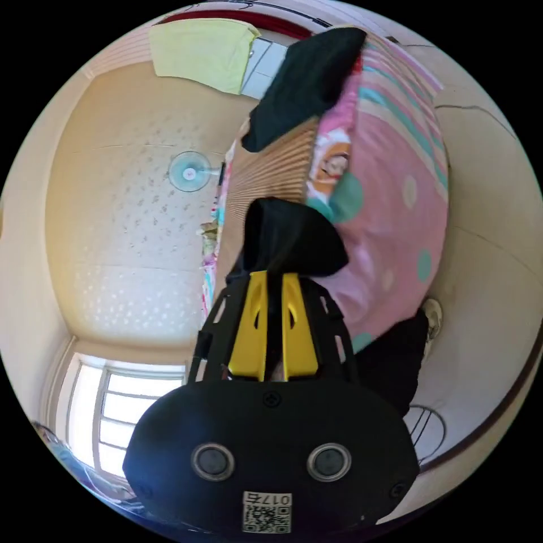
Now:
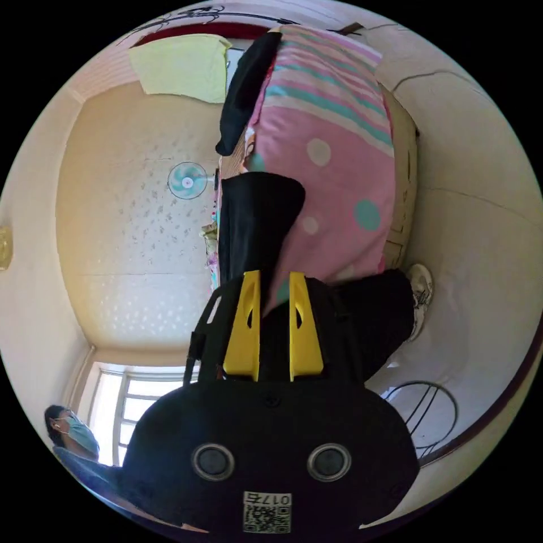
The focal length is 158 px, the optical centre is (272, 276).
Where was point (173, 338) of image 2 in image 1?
[157, 335]
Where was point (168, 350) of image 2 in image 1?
[151, 347]
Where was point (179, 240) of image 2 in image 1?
[173, 234]
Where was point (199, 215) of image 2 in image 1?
[197, 210]
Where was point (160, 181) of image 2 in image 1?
[158, 169]
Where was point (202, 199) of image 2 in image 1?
[202, 194]
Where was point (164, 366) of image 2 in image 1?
[147, 363]
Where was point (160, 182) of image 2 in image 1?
[159, 170]
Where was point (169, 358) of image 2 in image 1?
[152, 355]
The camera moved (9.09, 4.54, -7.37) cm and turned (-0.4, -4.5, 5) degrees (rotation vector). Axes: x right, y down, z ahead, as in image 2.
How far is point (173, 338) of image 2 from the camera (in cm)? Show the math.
In image 1: (157, 335)
Lens distortion: too large to triangulate
Depth by eye: about 195.1 cm
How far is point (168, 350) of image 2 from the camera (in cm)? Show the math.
In image 1: (151, 347)
Lens distortion: too large to triangulate
Depth by eye: about 195.8 cm
